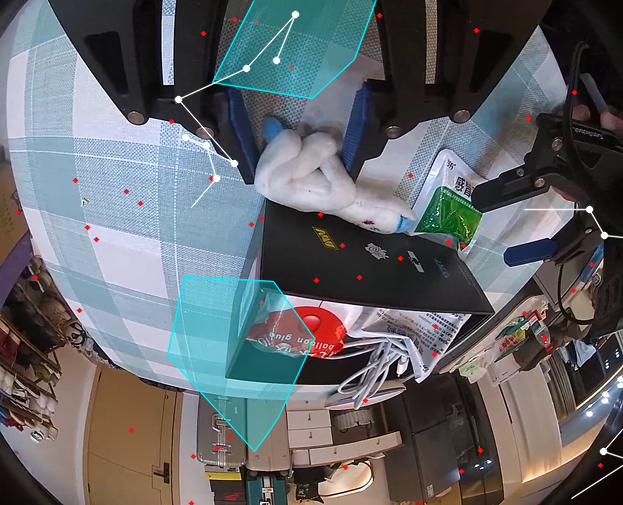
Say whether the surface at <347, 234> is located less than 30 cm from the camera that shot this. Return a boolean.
true
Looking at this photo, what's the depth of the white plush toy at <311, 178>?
It's about 10.7 cm away.
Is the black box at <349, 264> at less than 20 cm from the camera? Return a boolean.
true
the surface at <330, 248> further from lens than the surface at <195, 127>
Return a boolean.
true
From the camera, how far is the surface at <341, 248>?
Roughly 11.8 cm.
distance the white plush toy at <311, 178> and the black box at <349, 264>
Approximately 4.4 cm.
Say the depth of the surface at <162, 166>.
12.3 cm, roughly.
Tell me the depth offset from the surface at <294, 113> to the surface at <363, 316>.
It's 3.4 cm deeper.
